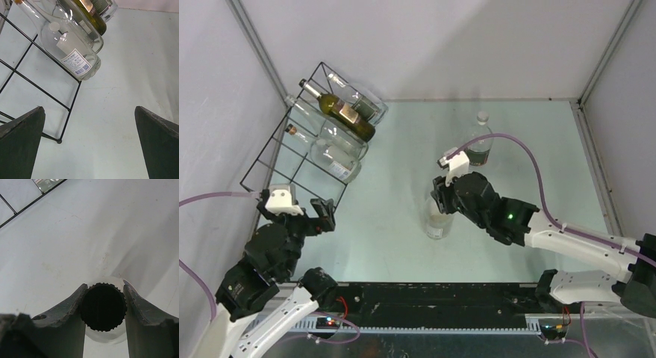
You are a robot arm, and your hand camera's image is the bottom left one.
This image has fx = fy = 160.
1. Hey, how wide's the black ribbed cap @ (103,307), in inches? Roughly is fine. Number only.
1
2. Looking at this photo, what's the depth of the black ribbed cap @ (103,307), in inches? Roughly is fine. Number only.
4
3. I need the actual distance from the pale counter @ (58,235) to the black ribbed cap @ (103,307), not the on-screen one. (Unit: inches) Roughly is fine. Number only.
13
